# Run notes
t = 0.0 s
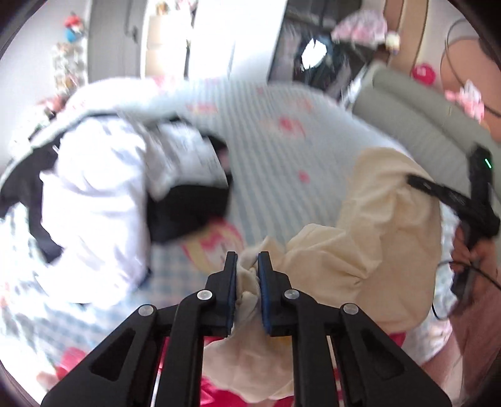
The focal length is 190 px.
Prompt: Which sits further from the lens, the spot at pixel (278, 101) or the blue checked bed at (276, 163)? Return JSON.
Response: {"value": "spot at pixel (278, 101)"}

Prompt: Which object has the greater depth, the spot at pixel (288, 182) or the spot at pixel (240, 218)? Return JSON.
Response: {"value": "spot at pixel (288, 182)"}

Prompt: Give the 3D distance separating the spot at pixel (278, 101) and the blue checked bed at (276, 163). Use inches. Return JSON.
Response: {"value_in": 20.0}

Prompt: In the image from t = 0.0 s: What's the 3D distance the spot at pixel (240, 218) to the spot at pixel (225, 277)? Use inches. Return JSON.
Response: {"value_in": 12.2}

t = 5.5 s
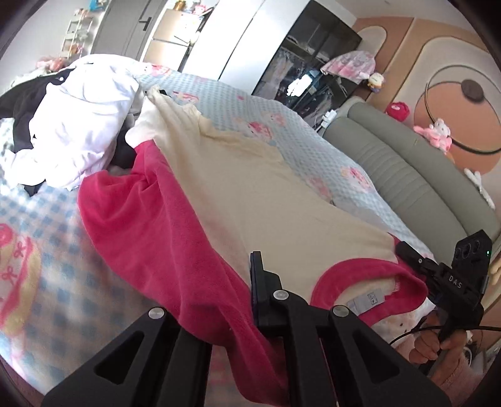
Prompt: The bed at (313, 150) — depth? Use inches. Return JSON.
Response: {"value_in": 34.5}

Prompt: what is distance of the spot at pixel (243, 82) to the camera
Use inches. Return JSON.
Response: {"value_in": 69.3}

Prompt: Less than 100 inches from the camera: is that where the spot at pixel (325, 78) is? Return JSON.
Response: {"value": true}

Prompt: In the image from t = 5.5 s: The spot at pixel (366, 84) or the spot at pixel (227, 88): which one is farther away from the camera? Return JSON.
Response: {"value": "spot at pixel (366, 84)"}

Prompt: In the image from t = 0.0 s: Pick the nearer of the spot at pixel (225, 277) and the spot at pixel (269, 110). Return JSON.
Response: {"value": "spot at pixel (225, 277)"}

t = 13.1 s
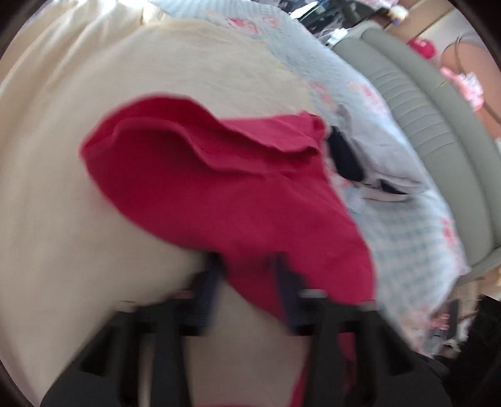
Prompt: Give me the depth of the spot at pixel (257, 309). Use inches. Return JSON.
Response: {"value_in": 4.5}

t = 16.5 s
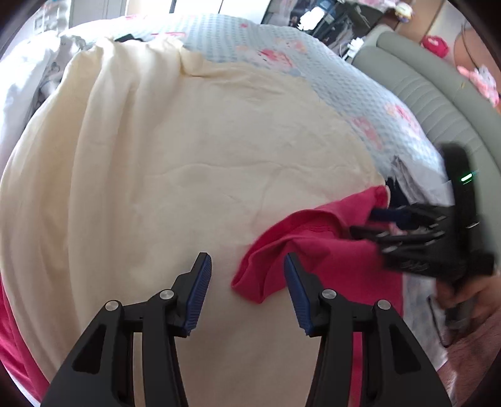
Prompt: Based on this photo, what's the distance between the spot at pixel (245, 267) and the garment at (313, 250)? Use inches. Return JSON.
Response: {"value_in": 2.0}

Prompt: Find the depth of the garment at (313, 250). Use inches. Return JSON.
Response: {"value_in": 5.2}

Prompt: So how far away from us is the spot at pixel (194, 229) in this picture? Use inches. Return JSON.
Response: {"value_in": 5.7}

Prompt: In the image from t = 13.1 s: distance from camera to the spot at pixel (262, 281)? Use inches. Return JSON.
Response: {"value_in": 4.6}

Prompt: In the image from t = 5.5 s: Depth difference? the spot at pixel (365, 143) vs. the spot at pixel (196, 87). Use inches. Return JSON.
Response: {"value_in": 11.0}

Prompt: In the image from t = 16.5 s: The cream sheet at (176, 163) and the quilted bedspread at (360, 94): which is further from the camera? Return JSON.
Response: {"value": "quilted bedspread"}

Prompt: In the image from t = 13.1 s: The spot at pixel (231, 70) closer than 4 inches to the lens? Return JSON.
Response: {"value": false}

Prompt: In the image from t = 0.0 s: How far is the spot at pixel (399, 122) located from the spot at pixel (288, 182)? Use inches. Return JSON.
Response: {"value_in": 39.4}

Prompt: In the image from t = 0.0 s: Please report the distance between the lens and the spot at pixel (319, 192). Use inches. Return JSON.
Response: {"value_in": 19.7}

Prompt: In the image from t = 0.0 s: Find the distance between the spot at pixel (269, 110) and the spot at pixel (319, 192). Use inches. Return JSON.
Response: {"value_in": 19.3}

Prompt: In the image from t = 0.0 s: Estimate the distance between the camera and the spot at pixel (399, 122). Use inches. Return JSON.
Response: {"value_in": 32.2}

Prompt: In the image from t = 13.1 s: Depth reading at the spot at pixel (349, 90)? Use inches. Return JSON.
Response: {"value_in": 17.6}

